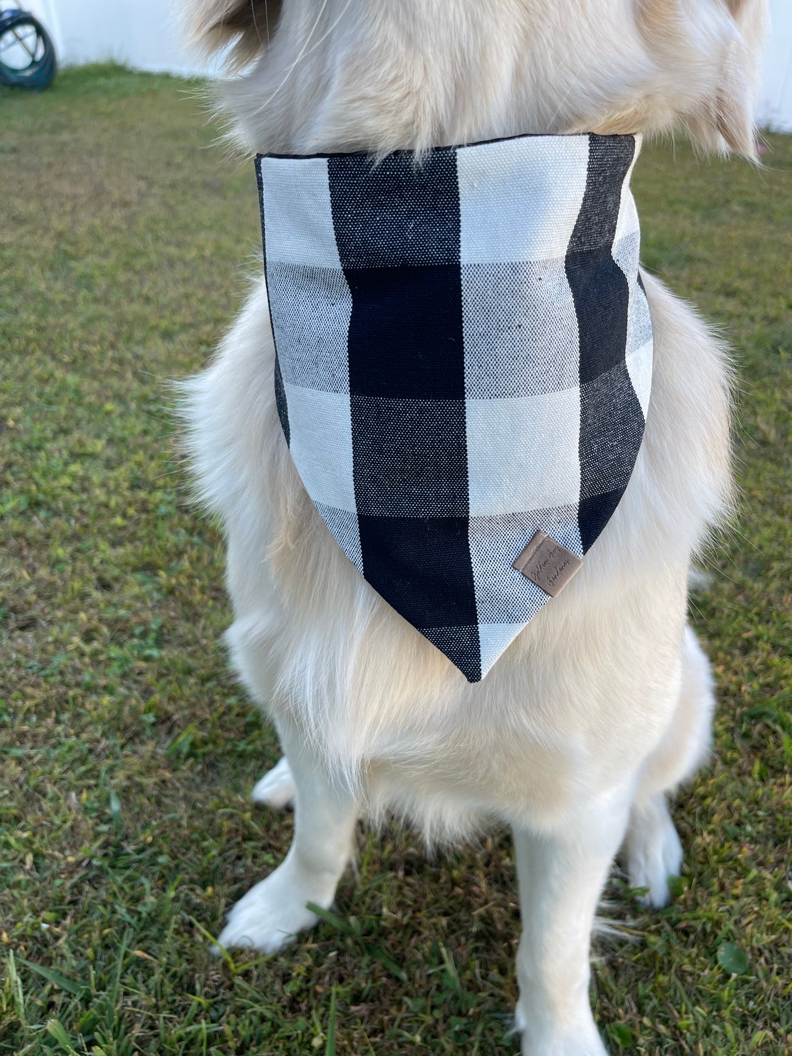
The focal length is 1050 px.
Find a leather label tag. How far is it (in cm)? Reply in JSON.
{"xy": [547, 564], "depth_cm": 41.9}
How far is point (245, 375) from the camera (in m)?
0.48
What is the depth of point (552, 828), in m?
0.48
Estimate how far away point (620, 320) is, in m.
0.41
